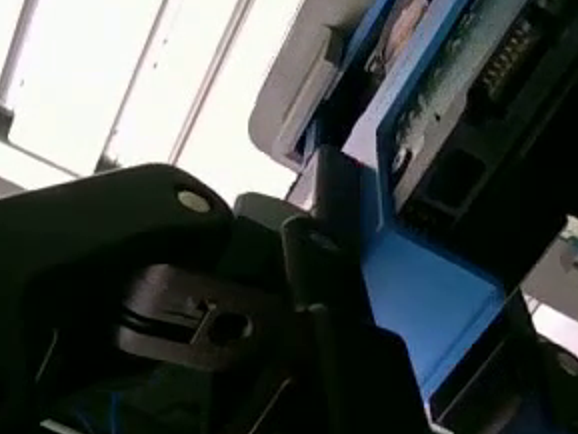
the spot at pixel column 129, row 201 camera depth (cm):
10.5
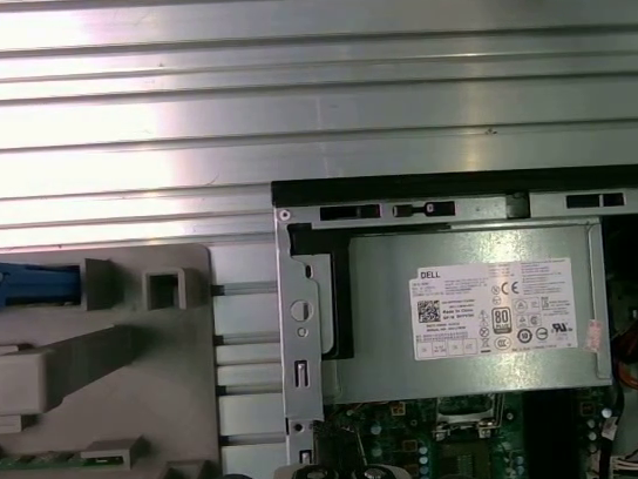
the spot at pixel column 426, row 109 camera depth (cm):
38.3
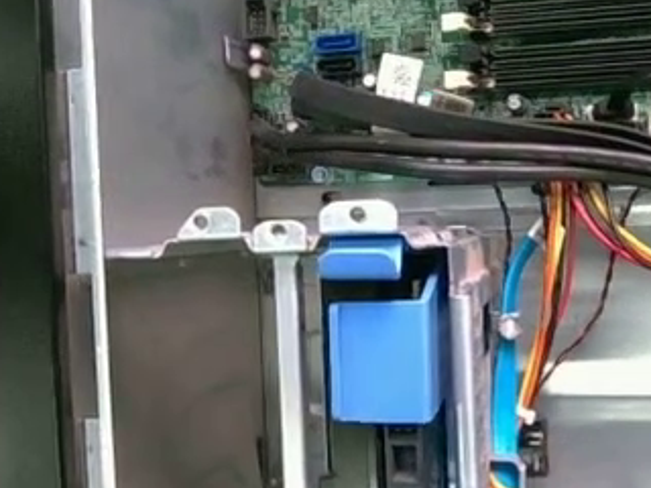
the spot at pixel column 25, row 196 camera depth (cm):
17.7
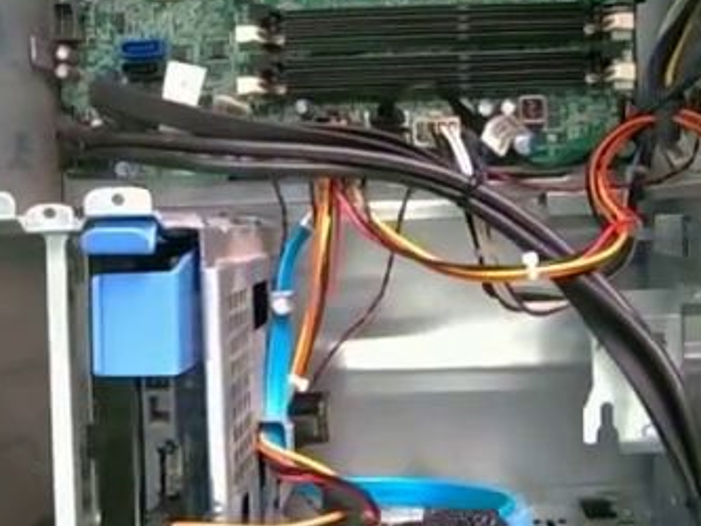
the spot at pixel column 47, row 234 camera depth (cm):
22.0
